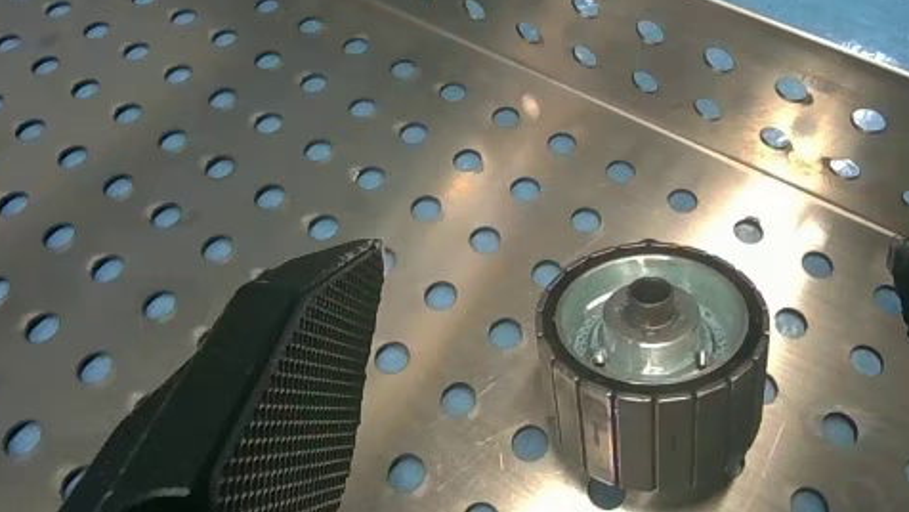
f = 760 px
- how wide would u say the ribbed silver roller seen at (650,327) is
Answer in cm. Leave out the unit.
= 3.7
